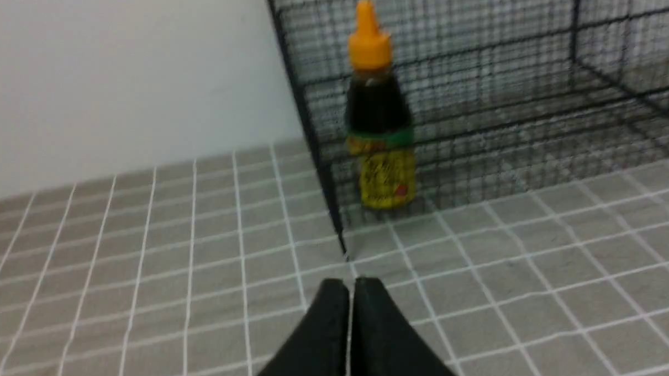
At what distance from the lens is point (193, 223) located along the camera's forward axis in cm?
51.8

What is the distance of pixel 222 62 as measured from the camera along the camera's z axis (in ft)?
1.865

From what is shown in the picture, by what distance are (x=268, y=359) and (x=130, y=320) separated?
0.132 m

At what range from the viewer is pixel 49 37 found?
0.510 m

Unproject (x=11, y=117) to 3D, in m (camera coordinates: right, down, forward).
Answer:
(-0.353, -0.077, 0.553)

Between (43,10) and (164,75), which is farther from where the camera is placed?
(164,75)

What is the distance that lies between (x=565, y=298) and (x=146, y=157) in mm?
487

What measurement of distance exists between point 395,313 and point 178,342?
1.115 ft

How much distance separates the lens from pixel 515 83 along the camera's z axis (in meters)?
0.641

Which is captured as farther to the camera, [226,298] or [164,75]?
[164,75]

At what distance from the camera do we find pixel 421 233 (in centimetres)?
45.7

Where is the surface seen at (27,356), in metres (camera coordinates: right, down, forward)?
(-0.245, 0.135, 0.401)

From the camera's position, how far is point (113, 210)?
0.559 m

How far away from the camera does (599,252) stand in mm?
409

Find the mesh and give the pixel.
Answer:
(482, 69)

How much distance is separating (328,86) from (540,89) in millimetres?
270

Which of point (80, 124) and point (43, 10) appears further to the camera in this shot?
point (80, 124)

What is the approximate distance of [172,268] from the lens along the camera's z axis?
46.6 centimetres
